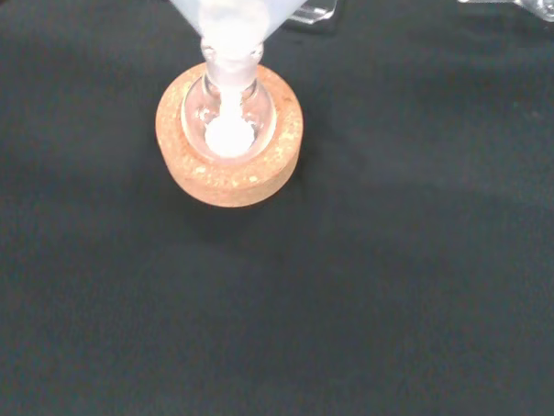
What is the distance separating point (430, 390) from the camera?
0.286 meters

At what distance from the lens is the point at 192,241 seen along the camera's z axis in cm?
30.7

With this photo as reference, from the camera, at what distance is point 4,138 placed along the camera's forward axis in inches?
12.67

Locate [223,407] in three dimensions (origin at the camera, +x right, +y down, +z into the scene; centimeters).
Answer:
(-2.6, 9.9, 27.8)

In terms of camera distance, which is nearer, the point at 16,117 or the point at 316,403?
the point at 316,403

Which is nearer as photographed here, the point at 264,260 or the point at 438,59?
the point at 264,260

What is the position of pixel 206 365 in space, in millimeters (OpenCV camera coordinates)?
(-35, 80, 285)

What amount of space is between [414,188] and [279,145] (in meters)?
0.085

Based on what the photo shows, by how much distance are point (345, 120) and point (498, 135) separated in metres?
0.092

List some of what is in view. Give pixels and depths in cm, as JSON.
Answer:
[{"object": "small round-bottom flask", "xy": [230, 118], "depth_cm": 27.9}]

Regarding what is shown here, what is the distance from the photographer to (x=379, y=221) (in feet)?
1.035

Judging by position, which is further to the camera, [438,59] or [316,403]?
[438,59]

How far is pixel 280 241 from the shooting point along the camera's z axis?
30.9 cm

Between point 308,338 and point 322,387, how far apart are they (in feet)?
0.081

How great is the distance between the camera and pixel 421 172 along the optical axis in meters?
0.327

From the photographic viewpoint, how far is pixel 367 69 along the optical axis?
350 millimetres

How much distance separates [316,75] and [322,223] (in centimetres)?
9.6

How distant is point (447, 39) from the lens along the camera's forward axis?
1.182ft
